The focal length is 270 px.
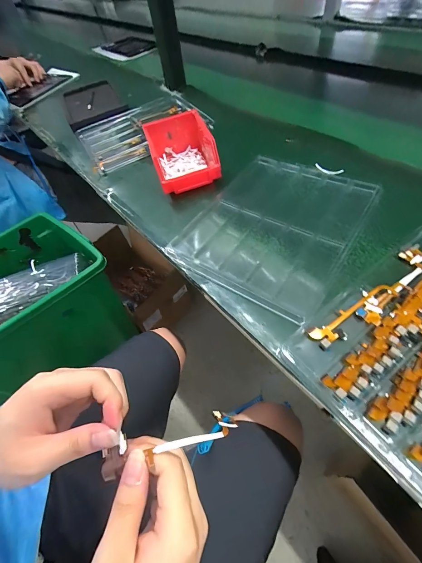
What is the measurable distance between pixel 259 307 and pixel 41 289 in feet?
1.861

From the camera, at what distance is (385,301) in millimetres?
312

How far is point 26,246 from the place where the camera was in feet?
2.586

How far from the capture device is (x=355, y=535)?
70.3 cm

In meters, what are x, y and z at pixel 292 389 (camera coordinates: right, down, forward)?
(0.289, 0.384, 0.973)

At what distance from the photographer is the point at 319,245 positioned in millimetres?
381

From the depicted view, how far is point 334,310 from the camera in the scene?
0.320m

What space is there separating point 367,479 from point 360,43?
1571 mm

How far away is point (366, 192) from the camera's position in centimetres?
42.7

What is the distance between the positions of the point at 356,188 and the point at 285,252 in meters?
0.178

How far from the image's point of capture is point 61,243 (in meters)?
0.831

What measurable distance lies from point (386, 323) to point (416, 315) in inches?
1.35

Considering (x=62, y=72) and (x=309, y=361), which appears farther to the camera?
(x=62, y=72)

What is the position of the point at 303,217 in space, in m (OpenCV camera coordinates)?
(0.141, -0.098, 0.417)

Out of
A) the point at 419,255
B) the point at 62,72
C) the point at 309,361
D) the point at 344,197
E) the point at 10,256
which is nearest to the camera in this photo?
the point at 309,361

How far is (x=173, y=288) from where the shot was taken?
1030 mm

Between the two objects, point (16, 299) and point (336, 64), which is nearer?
point (16, 299)

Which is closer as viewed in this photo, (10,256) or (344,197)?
(344,197)

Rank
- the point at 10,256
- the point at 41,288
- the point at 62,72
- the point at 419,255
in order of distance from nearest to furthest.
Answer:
1. the point at 419,255
2. the point at 41,288
3. the point at 10,256
4. the point at 62,72

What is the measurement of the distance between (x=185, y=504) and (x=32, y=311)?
1.833 feet

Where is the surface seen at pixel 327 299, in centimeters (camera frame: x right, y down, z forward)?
(14.2, 2.2, 33.3)

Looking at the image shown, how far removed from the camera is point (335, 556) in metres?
0.691

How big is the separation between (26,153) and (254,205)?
3.238 feet
